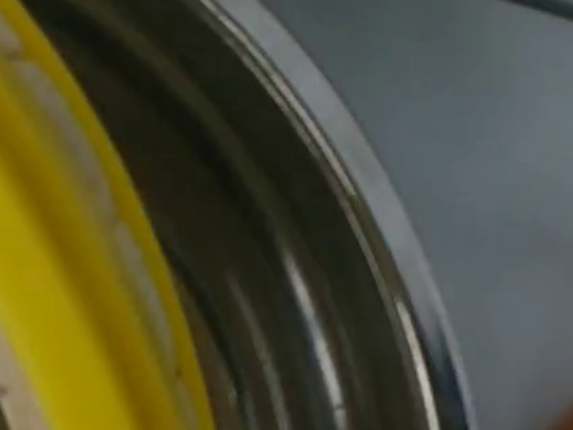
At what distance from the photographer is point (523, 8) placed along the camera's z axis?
26.4 centimetres

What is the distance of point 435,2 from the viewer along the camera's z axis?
26.4 cm

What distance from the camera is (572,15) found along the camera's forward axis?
26.9cm

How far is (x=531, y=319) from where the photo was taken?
0.252 meters

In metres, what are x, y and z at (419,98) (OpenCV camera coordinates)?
(0.027, -0.024, 0.260)

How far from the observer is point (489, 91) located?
0.854 ft

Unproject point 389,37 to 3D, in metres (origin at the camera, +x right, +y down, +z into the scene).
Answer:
(0.021, -0.036, 0.262)

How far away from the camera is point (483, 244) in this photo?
0.836ft

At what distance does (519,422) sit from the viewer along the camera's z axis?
24.8 cm

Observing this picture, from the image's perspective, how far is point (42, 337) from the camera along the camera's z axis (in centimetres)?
7.0

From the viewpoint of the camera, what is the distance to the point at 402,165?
10.13 inches
